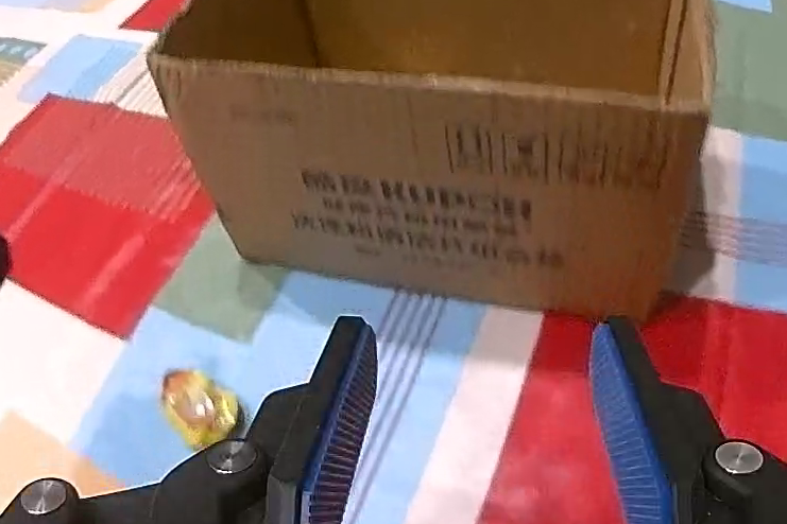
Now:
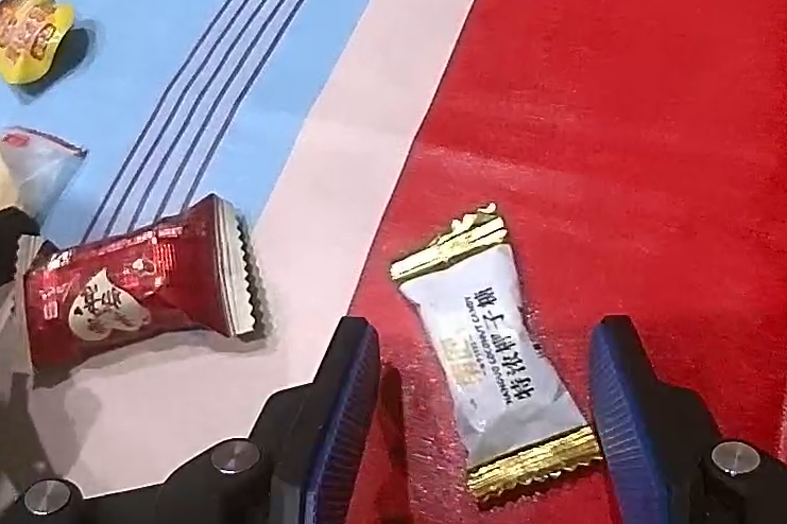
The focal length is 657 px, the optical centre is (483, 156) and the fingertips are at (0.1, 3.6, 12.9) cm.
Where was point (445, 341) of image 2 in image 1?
out of view
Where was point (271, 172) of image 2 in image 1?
out of view
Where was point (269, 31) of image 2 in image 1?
[381, 433]
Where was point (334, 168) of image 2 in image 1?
out of view
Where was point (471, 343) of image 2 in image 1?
out of view
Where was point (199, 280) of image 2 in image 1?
out of view
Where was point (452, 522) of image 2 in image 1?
out of view
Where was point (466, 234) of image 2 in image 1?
out of view
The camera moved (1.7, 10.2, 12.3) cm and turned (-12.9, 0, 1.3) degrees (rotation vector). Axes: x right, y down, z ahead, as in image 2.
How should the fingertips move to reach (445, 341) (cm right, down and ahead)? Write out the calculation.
Same point in image 1: out of view, so can't triangulate
Estimated depth ≈ 12.6 cm
Right of the camera ≈ -0.7 cm
Down from the camera ≈ 3.7 cm
From the fingertips = (right, down, depth) − fingertips = (-0.7, 3.7, 12.6) − (0.1, 3.6, 12.9) = (-0.8, 0.1, -0.3) cm
Would closing now pinch that exact spot? yes
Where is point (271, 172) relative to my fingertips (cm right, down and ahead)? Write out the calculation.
Same point in image 1: out of view, so can't triangulate
Estimated depth ≈ 15.9 cm
Right of the camera ≈ -5.3 cm
Down from the camera ≈ 0.4 cm
From the fingertips = (right, down, depth) − fingertips = (-5.3, 0.4, 15.9) − (0.1, 3.6, 12.9) = (-5.4, -3.2, 3.0) cm
Would closing now pinch that exact spot? no
